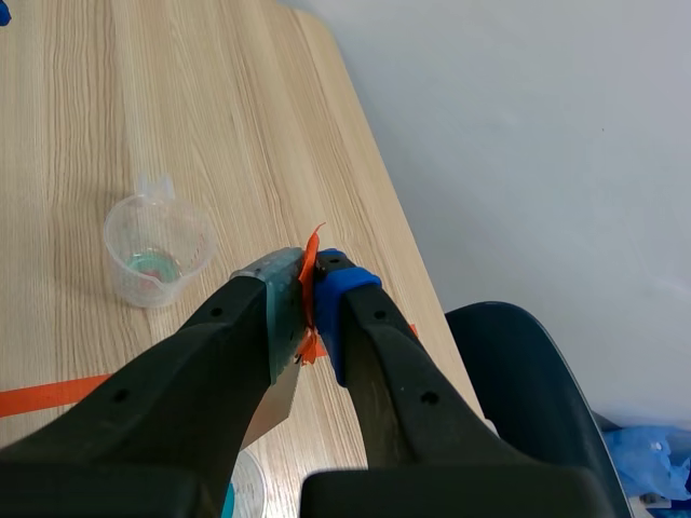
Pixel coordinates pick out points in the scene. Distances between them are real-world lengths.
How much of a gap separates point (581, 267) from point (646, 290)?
19.7cm

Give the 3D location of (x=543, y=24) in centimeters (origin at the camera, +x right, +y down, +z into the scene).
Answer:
(34.4, -41.9, 75.0)

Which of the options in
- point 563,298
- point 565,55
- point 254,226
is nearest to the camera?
point 254,226

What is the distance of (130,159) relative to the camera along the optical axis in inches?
19.48

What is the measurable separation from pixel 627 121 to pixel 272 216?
2.444 feet

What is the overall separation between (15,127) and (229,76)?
0.968ft

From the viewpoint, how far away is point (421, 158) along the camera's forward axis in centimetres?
103.2

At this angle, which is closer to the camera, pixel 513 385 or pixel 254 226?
pixel 254 226

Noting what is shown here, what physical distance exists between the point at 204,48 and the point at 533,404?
2.337ft

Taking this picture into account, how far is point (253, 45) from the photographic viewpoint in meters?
0.700

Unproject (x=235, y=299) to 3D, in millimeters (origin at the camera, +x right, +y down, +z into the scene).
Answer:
(-26, 10, 94)

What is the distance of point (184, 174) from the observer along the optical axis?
20.52 inches

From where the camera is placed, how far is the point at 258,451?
0.416 meters

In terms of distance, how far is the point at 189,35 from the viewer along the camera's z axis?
63.7 centimetres

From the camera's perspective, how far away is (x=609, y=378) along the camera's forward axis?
60.33 inches

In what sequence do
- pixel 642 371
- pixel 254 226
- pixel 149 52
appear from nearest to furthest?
pixel 254 226, pixel 149 52, pixel 642 371

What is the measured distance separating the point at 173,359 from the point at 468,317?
61.7 cm

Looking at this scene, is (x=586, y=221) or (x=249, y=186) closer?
(x=249, y=186)

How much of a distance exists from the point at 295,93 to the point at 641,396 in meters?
1.673

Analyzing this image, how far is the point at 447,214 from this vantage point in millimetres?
1145

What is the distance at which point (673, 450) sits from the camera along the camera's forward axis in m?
1.733

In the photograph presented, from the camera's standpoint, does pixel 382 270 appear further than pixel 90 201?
Yes

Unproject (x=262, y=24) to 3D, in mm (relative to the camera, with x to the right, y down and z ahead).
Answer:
(-158, -412, 742)
